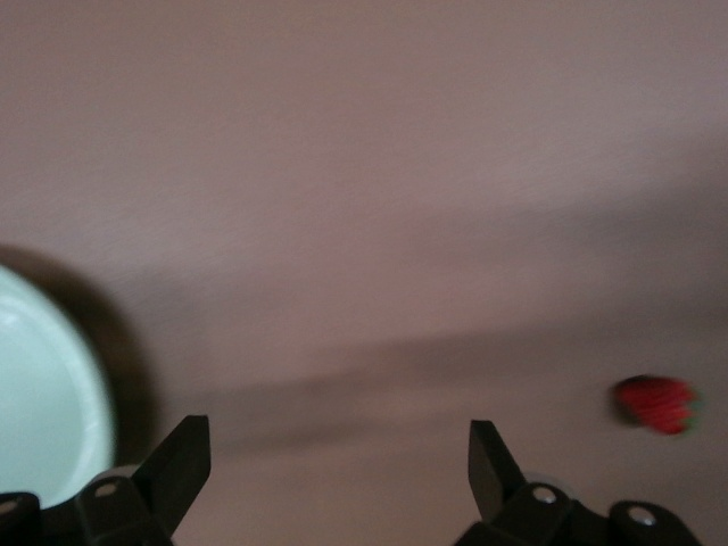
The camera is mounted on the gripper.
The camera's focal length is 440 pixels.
How far would my fingertips travel in a straight line to get to the red strawberry @ 661,403?
[1] 18.6 cm
[2] 35.5 cm

[1]

How far past the fingertips, in the pointing direction, is the pale mint-green plate @ 57,421?
[1] 8.2 cm
[2] 4.0 cm
[3] 16.8 cm

[1]

The pale mint-green plate @ 57,421, left or right of the fingertips, and how much?
[1] left 16.7 cm
[2] right 16.7 cm

[1]

